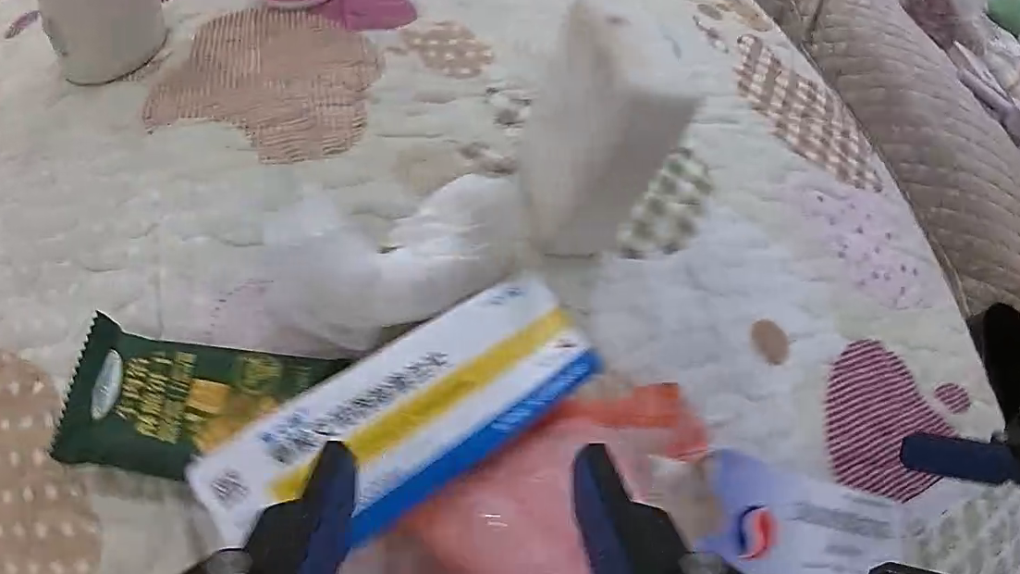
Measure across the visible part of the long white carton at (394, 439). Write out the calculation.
Physical size ≈ 4.2 cm
Edge pixels: (351, 367), (428, 495)
Size in the image = √((428 - 351)² + (495 - 367)²) = 149 px
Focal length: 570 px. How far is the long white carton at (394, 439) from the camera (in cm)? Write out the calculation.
Distance = focal length · physical size / size in the image = 570 · 4.2 / 149 = 16.1 cm
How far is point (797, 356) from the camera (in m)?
0.22
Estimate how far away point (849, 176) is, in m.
0.29
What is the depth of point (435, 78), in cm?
25.9
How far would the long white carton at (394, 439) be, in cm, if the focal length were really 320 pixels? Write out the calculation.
Distance = focal length · physical size / size in the image = 320 · 4.2 / 149 = 9.0 cm
